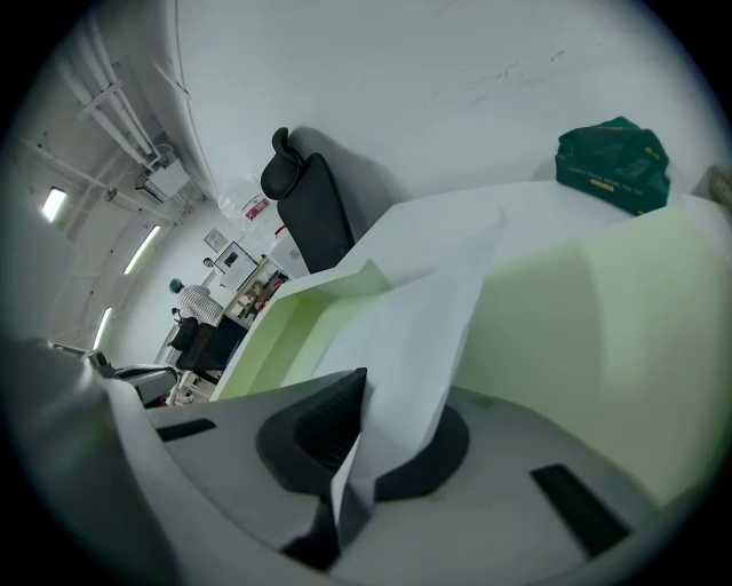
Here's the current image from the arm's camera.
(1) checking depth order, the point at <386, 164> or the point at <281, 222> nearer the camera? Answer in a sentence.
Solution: I'd say the point at <386, 164>.
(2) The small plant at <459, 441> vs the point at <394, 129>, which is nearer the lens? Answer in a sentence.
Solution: I can't find the small plant in this picture.
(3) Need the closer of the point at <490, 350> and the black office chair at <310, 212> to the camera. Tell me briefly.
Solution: the point at <490, 350>
